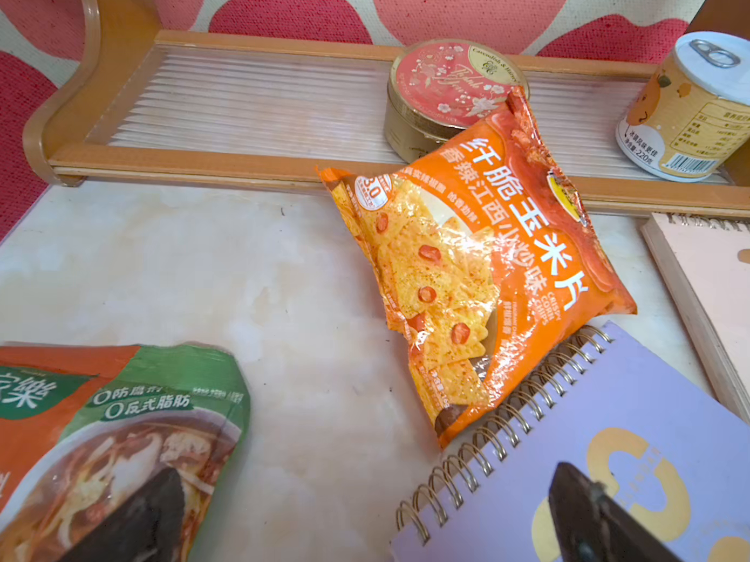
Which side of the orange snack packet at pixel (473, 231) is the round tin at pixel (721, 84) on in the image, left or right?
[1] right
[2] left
[1]
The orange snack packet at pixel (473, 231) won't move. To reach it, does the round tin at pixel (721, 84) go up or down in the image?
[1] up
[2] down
[2]
